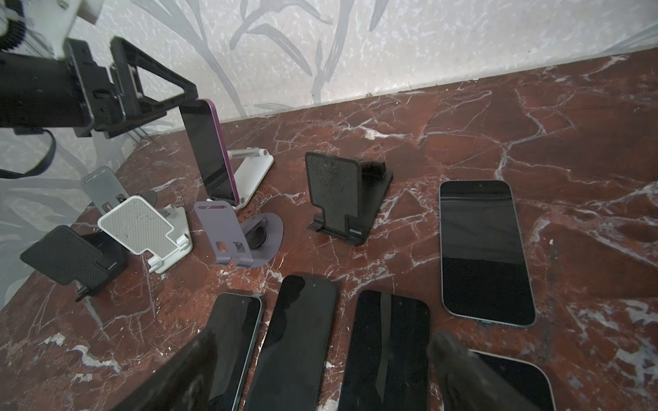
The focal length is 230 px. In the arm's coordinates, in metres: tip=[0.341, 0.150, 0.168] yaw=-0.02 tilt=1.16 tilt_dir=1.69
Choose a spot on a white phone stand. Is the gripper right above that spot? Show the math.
White phone stand: pixel (254, 170)
Where the gripper would land: (371, 373)
Offset right in the image ≈ -0.164 m
Offset up in the image ≈ 0.288 m
Image right, in the arm's axes = (cos(yaw), sin(yaw)) = (cos(-0.02), sin(-0.02)) = (1.000, -0.020)
Image up, in the arm's axes = (-sin(yaw), cos(yaw)) = (0.020, 1.000)
Move = offset right · image right + offset up · image up = -0.164 · (1.000, -0.020) + 0.288 · (0.020, 1.000) = (-0.158, 0.291) m
Target = tip + move = (0.341, 0.150) + (-0.158, 0.291) = (0.183, 0.441) m
Length of the move = √((-0.158)² + 0.291²) = 0.331 m
Lined up (within 0.02 m)? 0.331 ≥ 0.02, so no
